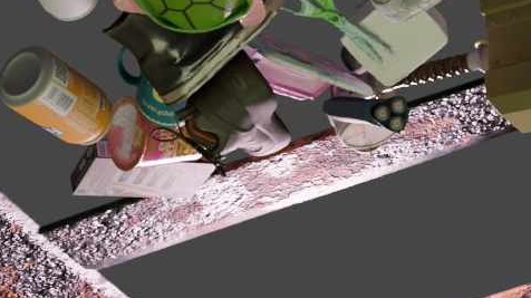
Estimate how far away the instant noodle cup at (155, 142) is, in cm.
135.4
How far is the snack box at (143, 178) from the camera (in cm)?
147.5
